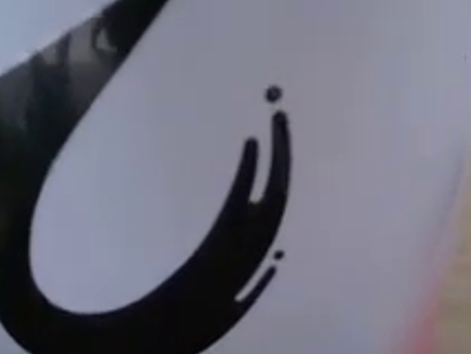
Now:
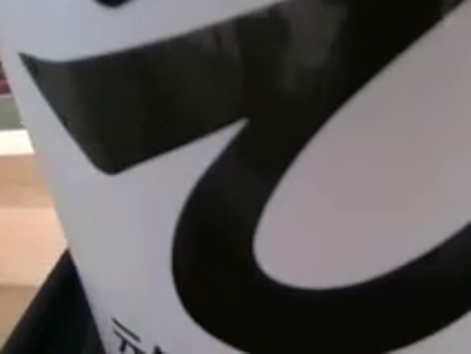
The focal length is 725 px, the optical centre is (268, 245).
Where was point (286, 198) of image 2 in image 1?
moved
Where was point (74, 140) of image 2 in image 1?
on the gripper
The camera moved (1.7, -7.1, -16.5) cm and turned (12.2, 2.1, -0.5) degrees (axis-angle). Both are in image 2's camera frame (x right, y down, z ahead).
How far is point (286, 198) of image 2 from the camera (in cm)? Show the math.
Match in image 1: it moved, so can't triangulate
Depth by eye ~ 5.6 cm
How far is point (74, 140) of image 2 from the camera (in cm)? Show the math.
Match in image 1: it moves with the camera, so can't triangulate
Depth by eye ~ 6.0 cm
